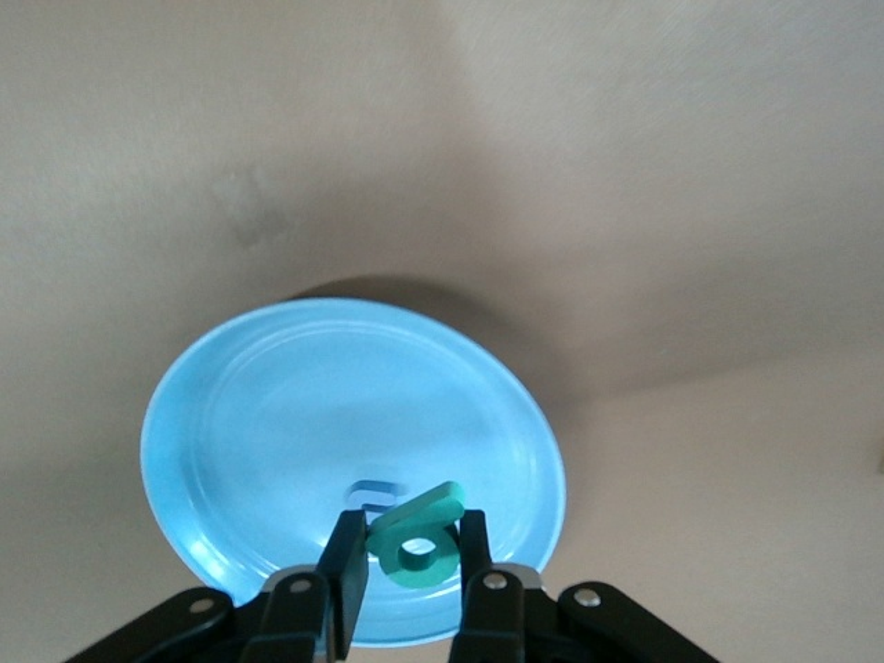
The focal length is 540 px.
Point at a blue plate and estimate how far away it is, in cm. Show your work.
Pixel: (311, 408)
Edges: (143, 467), (545, 419)
Apparent span = √((545 - 143)² + (467 - 419)²) = 405 px
Physical span ≈ 18.4 cm
Distance from the camera = focal length · physical span / apparent span = 540 · 18.4 / 405 = 24.5 cm
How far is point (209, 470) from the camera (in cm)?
26.3
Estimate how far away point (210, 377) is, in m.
0.237
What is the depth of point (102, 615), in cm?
32.2
